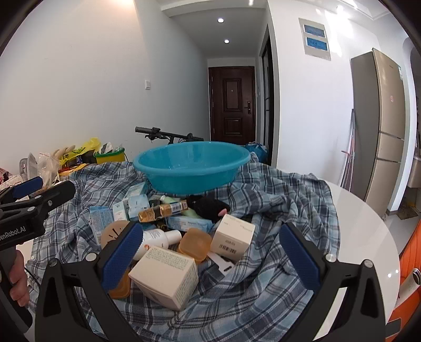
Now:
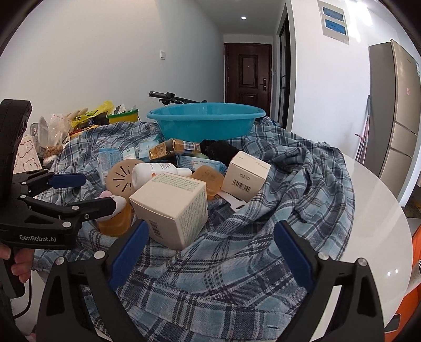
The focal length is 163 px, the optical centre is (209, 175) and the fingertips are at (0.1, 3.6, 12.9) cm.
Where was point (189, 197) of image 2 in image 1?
[181, 277]
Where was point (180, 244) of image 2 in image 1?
[177, 308]
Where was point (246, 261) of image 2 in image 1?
[234, 318]
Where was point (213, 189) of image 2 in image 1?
[201, 255]
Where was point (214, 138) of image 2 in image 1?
[200, 191]
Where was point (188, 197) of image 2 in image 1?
[180, 277]
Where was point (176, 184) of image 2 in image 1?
[168, 261]
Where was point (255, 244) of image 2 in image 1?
[241, 305]
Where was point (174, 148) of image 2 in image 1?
[162, 214]
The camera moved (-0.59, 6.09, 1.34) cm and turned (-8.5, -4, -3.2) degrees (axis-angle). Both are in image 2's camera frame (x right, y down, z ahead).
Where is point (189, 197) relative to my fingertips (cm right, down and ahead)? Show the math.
Same point in image 1: (181, 277)
Lens distortion: too large to triangulate
Estimated depth ≈ 14.5 cm
Right of the camera = (x - centre x) * depth / focal length = (189 - 209) * 14.5 / 163 = -1.8 cm
Down from the camera = (y - centre y) * depth / focal length = (197 - 175) * 14.5 / 163 = 2.0 cm
Offset = (right, down, depth) - fingertips = (-1.8, 2.0, 14.5) - (0.1, 3.6, 12.9) = (-1.9, -1.6, 1.6) cm
Is that point where the fingertips would close? no
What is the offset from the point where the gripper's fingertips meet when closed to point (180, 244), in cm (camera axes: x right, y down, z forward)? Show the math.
Same point in image 1: (177, 308)
Lens distortion: too large to triangulate
Estimated depth ≈ 14.5 cm
Right of the camera ≈ -2.8 cm
Down from the camera ≈ 6.6 cm
Offset = (right, down, depth) - fingertips = (-2.8, 6.6, 14.5) - (0.1, 3.6, 12.9) = (-2.9, 3.0, 1.6) cm
Is that point where the fingertips would close? no
